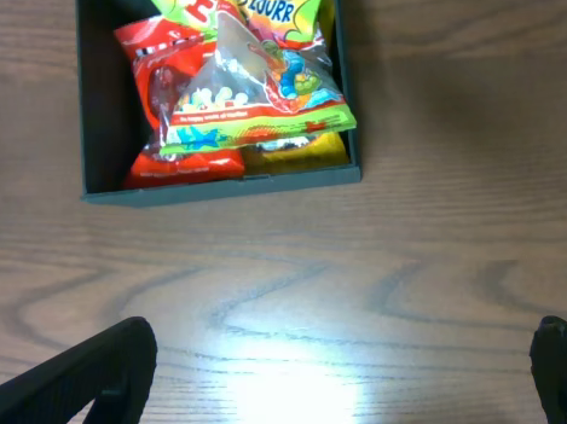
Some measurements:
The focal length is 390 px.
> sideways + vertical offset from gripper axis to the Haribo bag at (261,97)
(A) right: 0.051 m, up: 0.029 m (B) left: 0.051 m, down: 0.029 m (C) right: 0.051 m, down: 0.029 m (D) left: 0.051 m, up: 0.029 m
(D)
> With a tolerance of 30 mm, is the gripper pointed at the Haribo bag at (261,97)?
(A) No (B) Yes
(A)
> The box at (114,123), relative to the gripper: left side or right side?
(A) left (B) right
(A)
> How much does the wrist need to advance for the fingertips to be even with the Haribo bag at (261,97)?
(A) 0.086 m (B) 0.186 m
(B)
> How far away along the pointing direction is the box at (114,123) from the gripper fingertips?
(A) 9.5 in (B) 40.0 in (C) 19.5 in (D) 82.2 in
(A)
